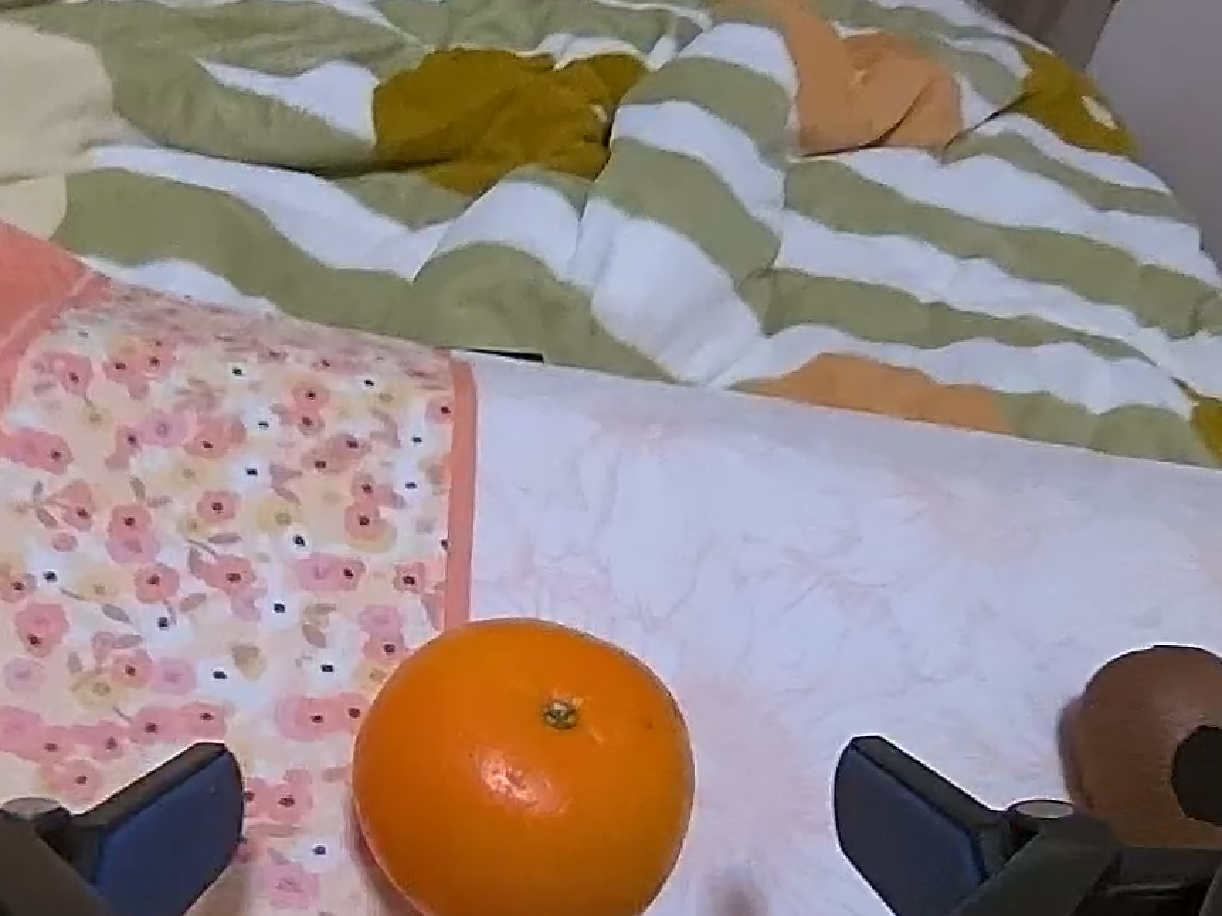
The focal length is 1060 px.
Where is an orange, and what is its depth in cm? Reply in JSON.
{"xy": [522, 784], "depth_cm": 15.7}
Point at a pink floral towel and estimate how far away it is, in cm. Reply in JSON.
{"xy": [203, 494], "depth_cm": 21.9}
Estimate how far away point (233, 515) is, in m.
0.218
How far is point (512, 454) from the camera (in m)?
0.248
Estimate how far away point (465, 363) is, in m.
0.275
